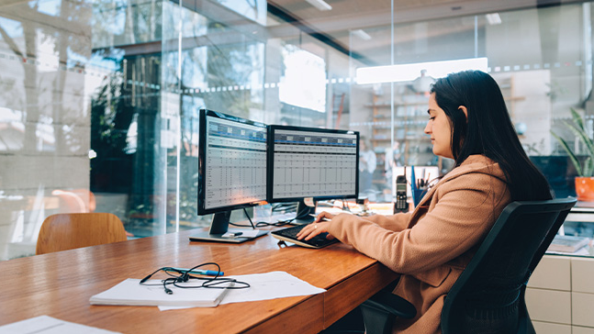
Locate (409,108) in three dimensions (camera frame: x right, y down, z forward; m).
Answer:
(1.32, -0.68, 5.23)

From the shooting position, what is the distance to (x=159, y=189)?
4.64 m

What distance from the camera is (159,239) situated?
5.67ft

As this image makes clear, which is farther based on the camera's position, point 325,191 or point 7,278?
point 325,191

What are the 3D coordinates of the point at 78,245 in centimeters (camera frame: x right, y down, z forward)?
(-88, 32, 186)

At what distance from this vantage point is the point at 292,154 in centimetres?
204

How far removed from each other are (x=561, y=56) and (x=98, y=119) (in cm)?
456

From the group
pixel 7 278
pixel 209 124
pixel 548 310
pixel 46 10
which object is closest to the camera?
pixel 7 278

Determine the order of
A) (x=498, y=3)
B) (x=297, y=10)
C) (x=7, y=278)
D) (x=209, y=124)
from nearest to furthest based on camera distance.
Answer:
(x=7, y=278) < (x=209, y=124) < (x=498, y=3) < (x=297, y=10)

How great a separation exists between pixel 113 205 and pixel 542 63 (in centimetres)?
453

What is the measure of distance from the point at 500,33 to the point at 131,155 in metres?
4.10

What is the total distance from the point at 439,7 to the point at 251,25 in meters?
2.31

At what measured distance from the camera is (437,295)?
1178 millimetres

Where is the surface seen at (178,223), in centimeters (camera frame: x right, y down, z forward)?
(-124, 59, 480)

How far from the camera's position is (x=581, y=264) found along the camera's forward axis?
1.79 metres

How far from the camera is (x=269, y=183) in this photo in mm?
1958

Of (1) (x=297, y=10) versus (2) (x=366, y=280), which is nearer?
(2) (x=366, y=280)

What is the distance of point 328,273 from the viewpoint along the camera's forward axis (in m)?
1.09

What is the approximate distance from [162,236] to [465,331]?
1212 mm

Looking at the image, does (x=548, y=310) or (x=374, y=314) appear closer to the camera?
(x=374, y=314)

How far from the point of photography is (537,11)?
4.76 metres

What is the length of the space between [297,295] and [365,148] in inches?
183

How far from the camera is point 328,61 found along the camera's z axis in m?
5.77
